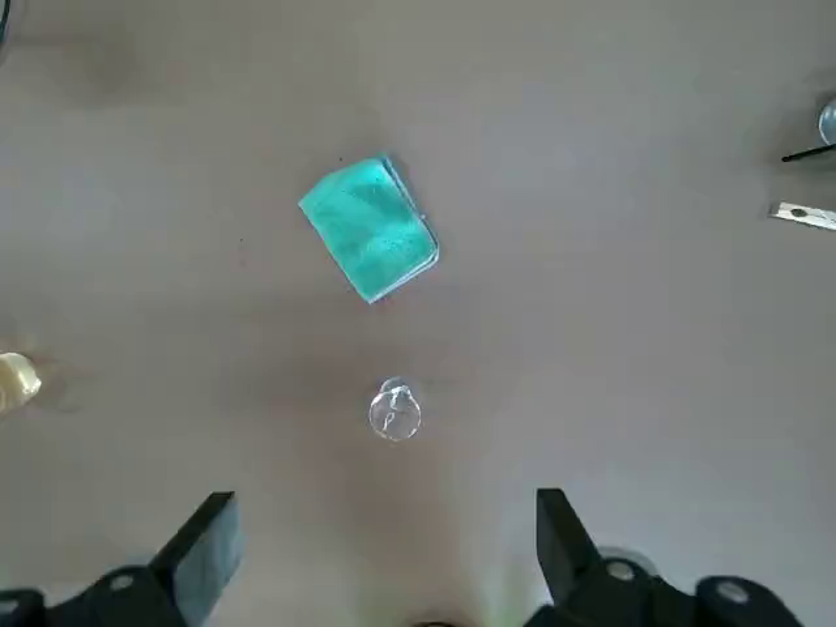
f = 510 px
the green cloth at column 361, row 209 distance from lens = 0.582m
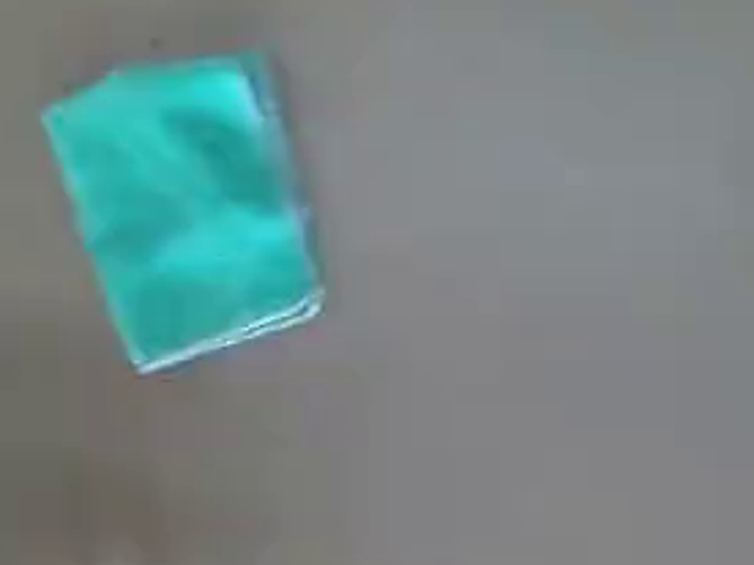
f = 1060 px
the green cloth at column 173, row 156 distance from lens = 0.539m
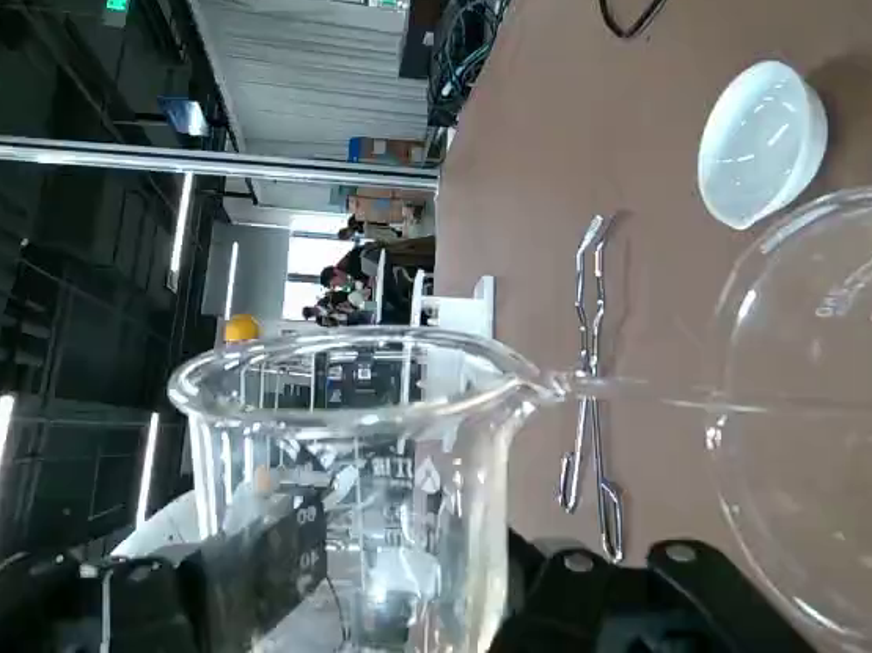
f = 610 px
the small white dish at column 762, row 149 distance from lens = 0.251m
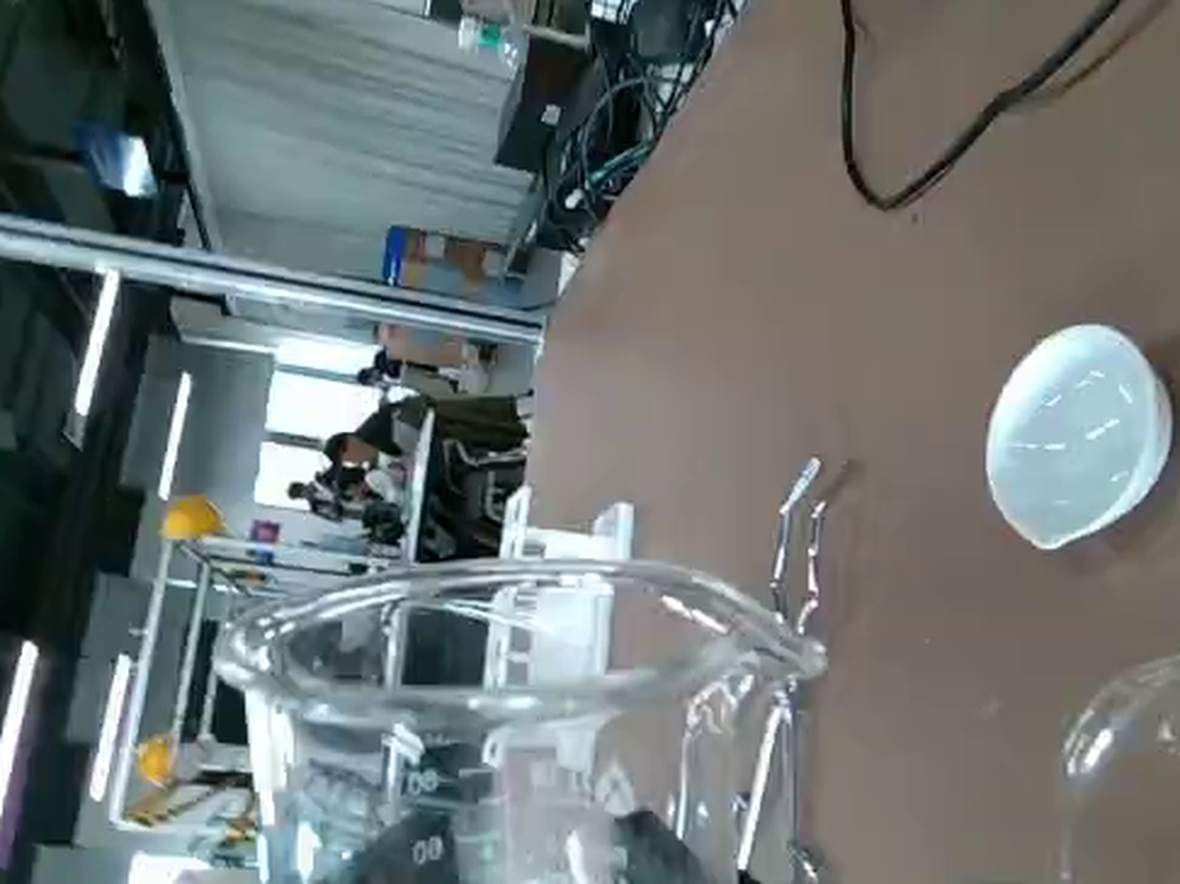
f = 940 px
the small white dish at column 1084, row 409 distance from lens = 0.283m
